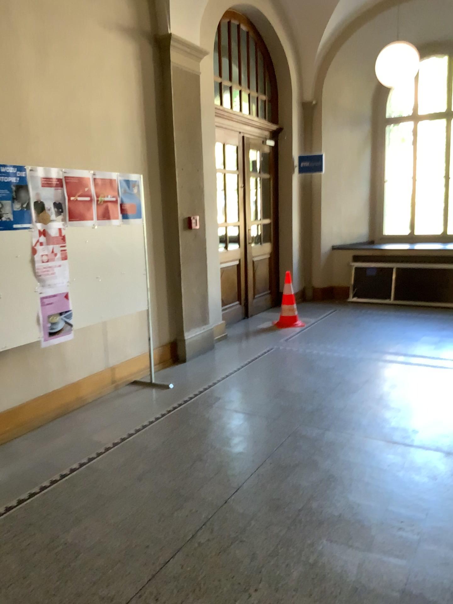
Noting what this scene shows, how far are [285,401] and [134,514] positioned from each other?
1853 millimetres

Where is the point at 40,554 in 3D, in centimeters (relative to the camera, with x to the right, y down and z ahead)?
(-89, 124, 241)

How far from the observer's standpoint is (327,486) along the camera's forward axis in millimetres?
2938

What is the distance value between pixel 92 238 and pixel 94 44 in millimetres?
1661

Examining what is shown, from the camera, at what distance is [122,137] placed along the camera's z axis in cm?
464

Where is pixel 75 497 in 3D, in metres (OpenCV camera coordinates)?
(-0.86, 1.16, 2.89)

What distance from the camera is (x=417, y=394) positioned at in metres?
4.34

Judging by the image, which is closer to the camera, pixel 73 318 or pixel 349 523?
pixel 349 523

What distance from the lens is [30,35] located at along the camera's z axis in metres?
3.67

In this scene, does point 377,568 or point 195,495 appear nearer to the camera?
point 377,568

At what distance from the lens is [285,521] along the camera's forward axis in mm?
2617

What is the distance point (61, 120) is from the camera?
13.0ft

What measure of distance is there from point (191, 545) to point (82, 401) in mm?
2174

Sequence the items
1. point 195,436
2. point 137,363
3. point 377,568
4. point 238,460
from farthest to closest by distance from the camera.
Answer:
1. point 137,363
2. point 195,436
3. point 238,460
4. point 377,568

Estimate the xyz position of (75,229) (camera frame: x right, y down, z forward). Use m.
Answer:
(-1.13, -0.50, 3.82)

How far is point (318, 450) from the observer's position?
133 inches

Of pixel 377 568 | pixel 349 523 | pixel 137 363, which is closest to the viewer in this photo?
pixel 377 568

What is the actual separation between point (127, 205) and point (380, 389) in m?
2.74

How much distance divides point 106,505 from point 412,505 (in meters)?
1.68

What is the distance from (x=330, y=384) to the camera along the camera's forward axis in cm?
462

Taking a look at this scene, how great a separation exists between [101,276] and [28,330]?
809 millimetres

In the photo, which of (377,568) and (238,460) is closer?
(377,568)

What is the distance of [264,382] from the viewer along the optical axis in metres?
4.72
